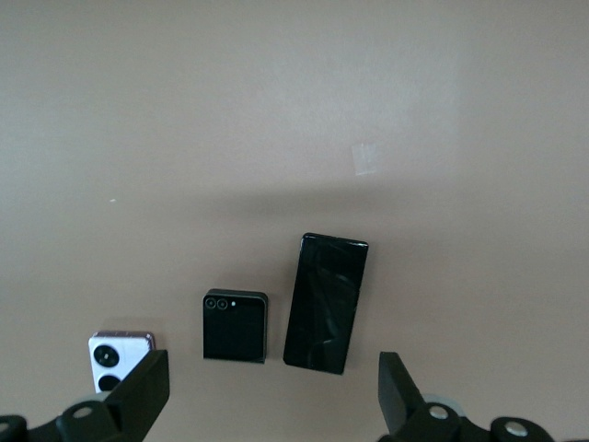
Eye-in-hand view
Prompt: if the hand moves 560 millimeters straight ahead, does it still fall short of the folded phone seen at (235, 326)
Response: nope

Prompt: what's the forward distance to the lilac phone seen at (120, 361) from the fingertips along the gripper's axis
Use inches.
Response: The axial distance from the jaws to the lilac phone seen at (120, 361) is 9.8 inches.

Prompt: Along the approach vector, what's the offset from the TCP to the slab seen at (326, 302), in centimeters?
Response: Counting only the direction the gripper points, the slab seen at (326, 302) is ahead of the jaw tips by 22.4 centimeters.

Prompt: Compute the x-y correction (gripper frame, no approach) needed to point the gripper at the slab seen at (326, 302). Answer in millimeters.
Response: Aligning the claw with the slab seen at (326, 302) in the gripper's own frame takes 42 millimeters to the right and 42 millimeters down.

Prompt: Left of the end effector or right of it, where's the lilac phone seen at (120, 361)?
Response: The lilac phone seen at (120, 361) lies to the gripper's left.

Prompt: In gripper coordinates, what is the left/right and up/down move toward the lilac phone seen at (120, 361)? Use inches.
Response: To line the gripper up with the lilac phone seen at (120, 361) in its own frame, it should move 7.9 inches to the left and 4.8 inches down.

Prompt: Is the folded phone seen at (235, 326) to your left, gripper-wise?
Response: yep

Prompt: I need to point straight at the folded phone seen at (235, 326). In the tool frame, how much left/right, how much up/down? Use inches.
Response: To line the gripper up with the folded phone seen at (235, 326) in its own frame, it should move 2.4 inches to the left and 2.9 inches down.

